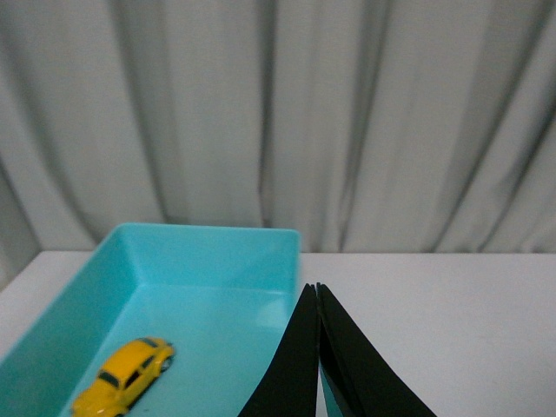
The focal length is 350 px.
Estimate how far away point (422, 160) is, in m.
0.451
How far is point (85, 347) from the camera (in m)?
0.378
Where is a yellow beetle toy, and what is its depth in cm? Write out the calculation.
Position in the image: (124, 377)
Edges: (102, 364), (140, 397)
Apparent size = √((140 − 102)² + (397 − 364)²) = 50 px
Real size ≈ 4.9 cm
Depth = focal length × real size / apparent size = 350 × 4.9 / 50 = 34.3 cm
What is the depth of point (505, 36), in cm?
38.1
